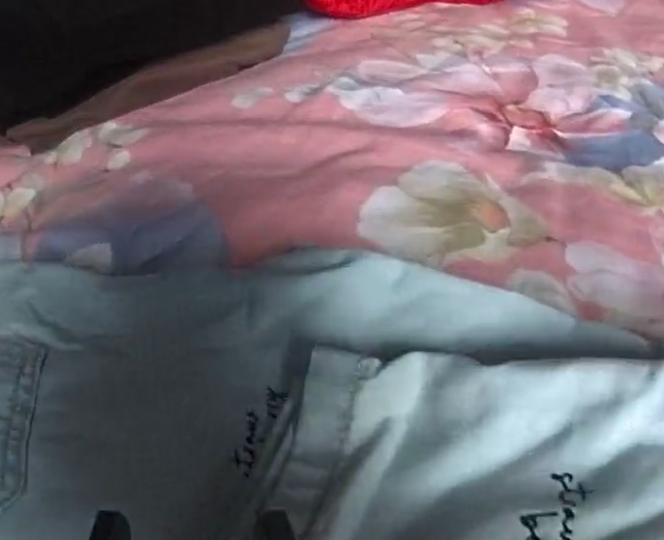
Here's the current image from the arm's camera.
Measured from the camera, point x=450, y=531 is 12.8 cm away.
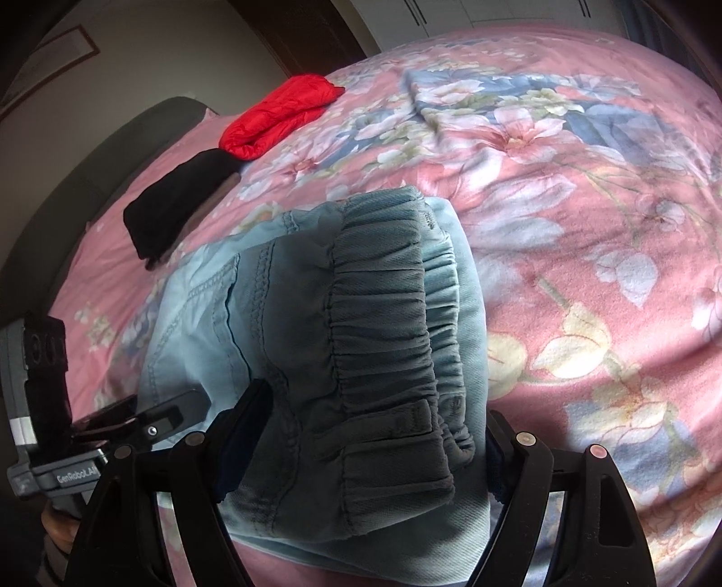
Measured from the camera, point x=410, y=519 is 6.9 cm away.
